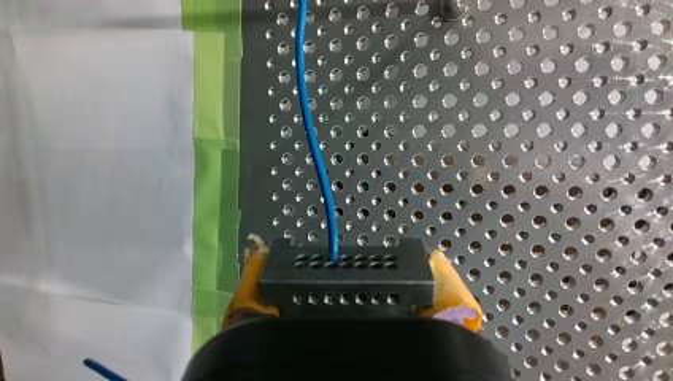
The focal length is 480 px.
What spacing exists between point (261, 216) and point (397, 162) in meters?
0.118

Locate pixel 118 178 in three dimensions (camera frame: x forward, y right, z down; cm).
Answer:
(42.5, -19.5, -2.2)

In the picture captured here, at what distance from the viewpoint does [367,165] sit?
34.7cm

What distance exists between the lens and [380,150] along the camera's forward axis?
1.124ft

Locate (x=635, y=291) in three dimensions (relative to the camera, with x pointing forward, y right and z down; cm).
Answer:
(31.2, 19.3, 5.7)

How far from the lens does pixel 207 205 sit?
1.287 feet

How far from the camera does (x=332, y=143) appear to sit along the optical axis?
1.155ft

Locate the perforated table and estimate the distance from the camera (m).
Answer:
[515,159], 0.320 m

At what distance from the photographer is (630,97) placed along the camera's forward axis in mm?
293

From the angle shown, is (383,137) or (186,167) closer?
(383,137)

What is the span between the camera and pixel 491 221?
1.079 feet

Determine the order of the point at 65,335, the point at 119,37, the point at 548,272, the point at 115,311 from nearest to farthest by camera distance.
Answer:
the point at 548,272 < the point at 119,37 < the point at 115,311 < the point at 65,335

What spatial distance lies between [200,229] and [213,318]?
0.078 metres

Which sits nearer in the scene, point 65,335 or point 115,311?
point 115,311

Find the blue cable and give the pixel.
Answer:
[315,134]

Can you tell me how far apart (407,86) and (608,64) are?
0.124 meters

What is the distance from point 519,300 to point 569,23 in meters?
0.183

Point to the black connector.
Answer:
[346,270]

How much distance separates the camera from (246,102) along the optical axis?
366mm

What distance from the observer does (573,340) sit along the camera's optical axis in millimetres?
326
